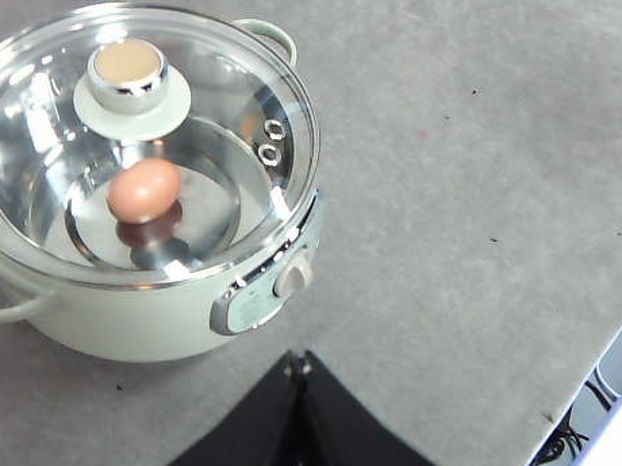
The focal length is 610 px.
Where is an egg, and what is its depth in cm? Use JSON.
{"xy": [144, 192], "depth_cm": 45.6}
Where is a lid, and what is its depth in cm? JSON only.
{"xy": [31, 153], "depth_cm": 44.0}
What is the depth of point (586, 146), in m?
0.628
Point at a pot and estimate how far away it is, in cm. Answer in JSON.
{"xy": [146, 322], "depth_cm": 38.7}
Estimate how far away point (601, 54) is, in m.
0.702
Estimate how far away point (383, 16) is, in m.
0.698
